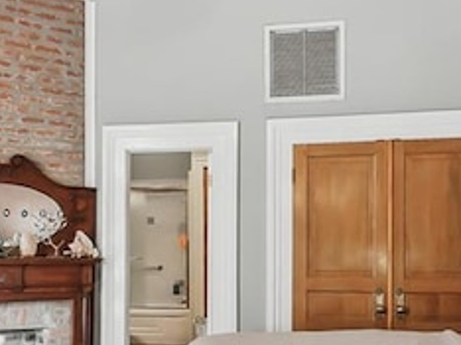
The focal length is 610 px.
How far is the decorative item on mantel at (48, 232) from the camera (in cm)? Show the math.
Edge pixels: (54, 211), (53, 254)
Physical size ≈ 31.7 cm
Apparent size = √((54 − 53)² + (254 − 211)²) = 43 px
Depth = focal length × physical size / apparent size = 610 × 31.7 / 43 = 449.7 cm
